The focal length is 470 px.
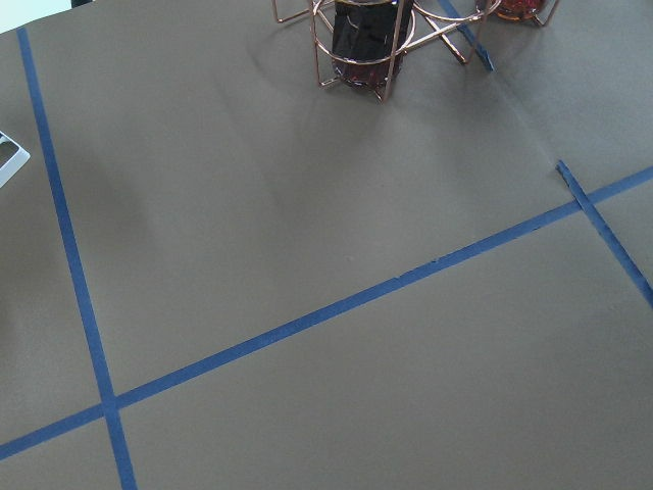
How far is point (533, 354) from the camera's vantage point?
346 mm

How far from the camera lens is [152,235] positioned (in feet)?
1.293

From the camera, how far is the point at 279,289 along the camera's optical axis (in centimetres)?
37.3

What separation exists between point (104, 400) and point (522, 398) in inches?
11.94

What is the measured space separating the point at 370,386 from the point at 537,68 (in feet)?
1.059

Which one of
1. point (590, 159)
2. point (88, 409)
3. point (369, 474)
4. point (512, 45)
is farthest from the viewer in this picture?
point (512, 45)

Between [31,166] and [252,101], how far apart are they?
0.206m

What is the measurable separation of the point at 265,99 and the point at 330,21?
10.6 centimetres

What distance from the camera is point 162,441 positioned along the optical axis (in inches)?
13.31

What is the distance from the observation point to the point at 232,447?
1.098 ft

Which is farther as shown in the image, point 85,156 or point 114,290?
point 85,156

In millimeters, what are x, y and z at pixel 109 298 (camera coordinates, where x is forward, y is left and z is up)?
(377, 172, -40)

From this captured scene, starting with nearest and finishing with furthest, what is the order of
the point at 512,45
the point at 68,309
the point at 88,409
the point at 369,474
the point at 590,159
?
the point at 369,474
the point at 88,409
the point at 68,309
the point at 590,159
the point at 512,45

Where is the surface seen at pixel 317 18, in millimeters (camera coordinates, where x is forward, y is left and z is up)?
(465, 9, 224)

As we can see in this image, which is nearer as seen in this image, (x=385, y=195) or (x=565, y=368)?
(x=565, y=368)

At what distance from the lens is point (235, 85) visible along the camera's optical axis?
0.443 m

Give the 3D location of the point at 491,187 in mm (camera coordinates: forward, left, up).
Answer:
(395, -137, 50)

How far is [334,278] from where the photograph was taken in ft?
1.228

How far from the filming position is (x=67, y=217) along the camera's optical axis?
403 millimetres

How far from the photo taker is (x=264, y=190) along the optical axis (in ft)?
1.326

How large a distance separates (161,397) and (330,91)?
0.296 meters

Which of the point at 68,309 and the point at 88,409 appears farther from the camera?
the point at 68,309

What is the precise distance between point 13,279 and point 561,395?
0.432 meters
